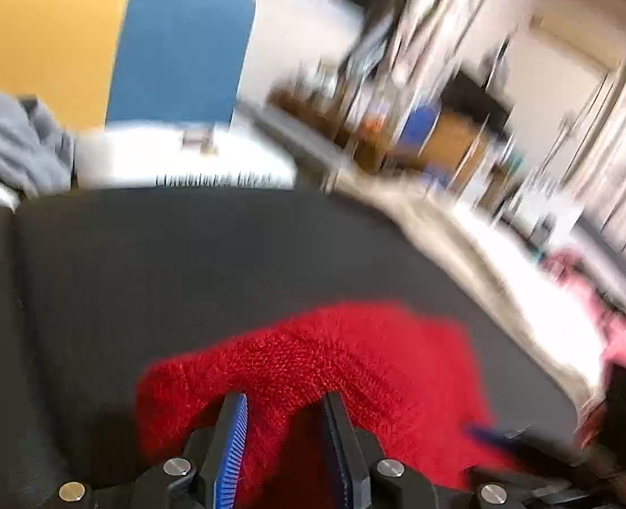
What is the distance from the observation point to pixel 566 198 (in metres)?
2.22

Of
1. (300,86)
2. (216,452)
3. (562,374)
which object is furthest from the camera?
(300,86)

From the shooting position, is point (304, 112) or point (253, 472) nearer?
point (253, 472)

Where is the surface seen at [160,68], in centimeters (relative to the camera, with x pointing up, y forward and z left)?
(46.7, 70.4, 35.2)

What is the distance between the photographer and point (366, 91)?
1.23 metres

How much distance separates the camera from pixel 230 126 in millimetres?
946

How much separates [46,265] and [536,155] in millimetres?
3120

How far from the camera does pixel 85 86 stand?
589 mm

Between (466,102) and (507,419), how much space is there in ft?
8.07

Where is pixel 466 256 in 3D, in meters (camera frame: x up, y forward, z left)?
(0.004, 0.567, -0.267)

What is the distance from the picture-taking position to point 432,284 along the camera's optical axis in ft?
1.44

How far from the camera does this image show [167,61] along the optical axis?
2.325 feet

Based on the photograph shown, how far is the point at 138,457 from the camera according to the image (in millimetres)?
139

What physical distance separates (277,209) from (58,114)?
0.59m

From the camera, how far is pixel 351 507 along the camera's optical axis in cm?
6.1

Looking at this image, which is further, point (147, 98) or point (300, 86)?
point (300, 86)

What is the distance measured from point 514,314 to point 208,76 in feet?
2.87

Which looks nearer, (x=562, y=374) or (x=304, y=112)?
(x=562, y=374)

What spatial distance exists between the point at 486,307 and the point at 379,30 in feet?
4.68

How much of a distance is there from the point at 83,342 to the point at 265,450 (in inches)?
5.79

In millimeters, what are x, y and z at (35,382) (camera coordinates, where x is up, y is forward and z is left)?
(-66, 139, 155)

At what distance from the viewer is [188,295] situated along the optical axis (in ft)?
0.81

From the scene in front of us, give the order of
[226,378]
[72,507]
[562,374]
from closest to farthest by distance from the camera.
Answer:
[72,507], [226,378], [562,374]
